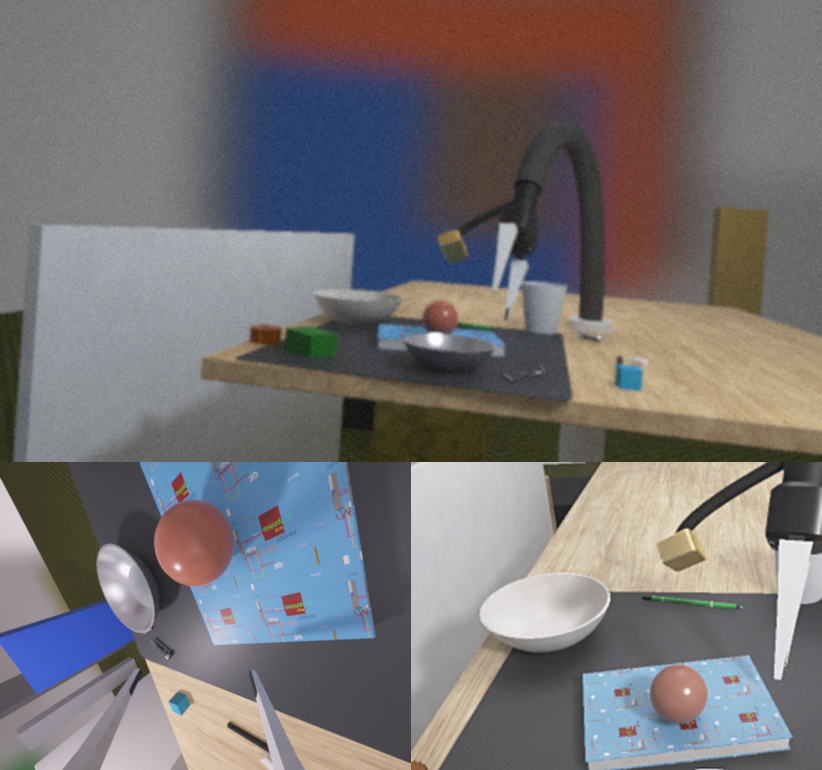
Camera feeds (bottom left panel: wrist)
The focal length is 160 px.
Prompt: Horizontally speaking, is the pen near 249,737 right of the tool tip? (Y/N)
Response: Y

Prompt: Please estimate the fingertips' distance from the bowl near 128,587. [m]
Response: 0.200m in a straight line.

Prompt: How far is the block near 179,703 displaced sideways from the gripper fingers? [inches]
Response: About 1.7in to the left, I think.

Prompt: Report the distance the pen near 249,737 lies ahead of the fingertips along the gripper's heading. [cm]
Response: 3.3cm in the pointing direction.

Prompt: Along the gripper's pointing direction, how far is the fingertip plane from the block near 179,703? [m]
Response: 0.091m forward.

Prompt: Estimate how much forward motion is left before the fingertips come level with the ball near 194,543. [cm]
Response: Approximately 0.6cm.

